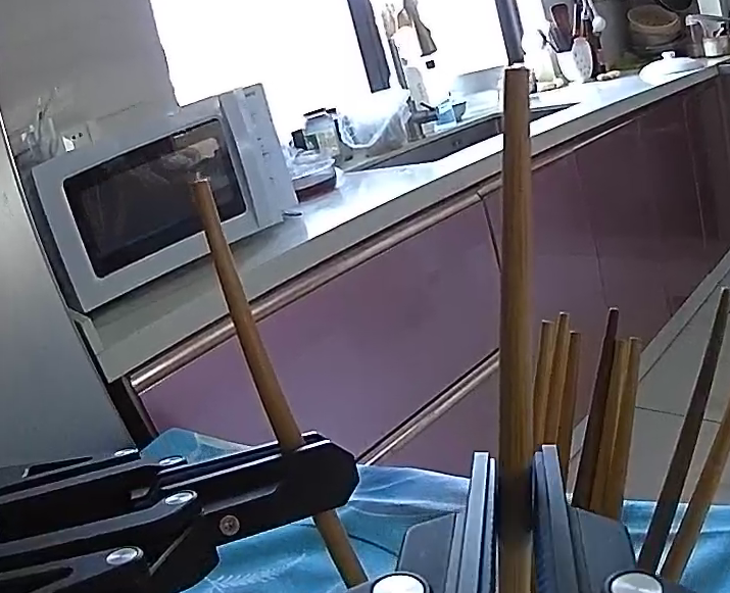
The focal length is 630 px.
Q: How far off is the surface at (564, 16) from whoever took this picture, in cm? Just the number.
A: 200.1
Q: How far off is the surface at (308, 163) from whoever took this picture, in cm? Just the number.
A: 147.3
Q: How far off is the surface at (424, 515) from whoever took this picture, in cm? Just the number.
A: 40.7
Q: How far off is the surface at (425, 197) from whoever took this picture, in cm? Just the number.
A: 107.7
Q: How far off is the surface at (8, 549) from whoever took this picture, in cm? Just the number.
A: 11.9
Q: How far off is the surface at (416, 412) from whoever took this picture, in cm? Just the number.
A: 109.6
